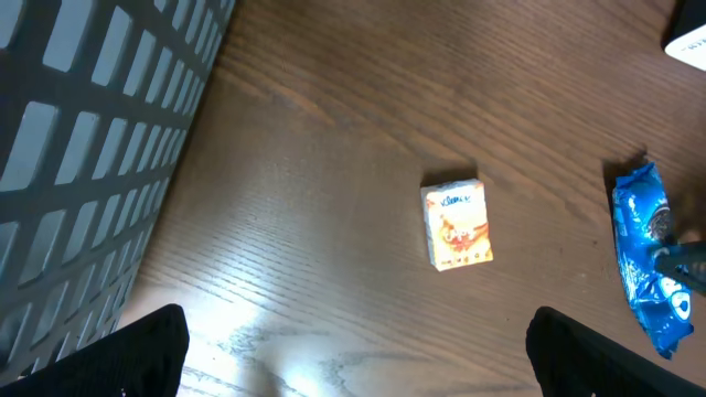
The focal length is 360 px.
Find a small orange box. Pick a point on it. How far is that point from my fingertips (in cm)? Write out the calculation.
Where the fingertips would meet: pixel (351, 326), depth ≈ 9.5 cm
Small orange box: pixel (457, 224), depth ≈ 31.4 cm
Forward = object depth - fingertip depth = 31.4 - 9.5 = 21.9 cm
Right of the fingertips ≈ 9.0 cm
Down from the fingertips ≈ -1.2 cm
Straight-line distance = sqrt(forward^2 + right^2 + down^2) = sqrt(21.9^2 + 9.0^2 + (-1.2)^2) = 23.7 cm
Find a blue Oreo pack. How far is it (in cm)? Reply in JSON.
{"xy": [646, 265], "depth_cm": 35.3}
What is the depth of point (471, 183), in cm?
31.6
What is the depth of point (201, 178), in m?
0.310
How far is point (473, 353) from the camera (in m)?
0.361
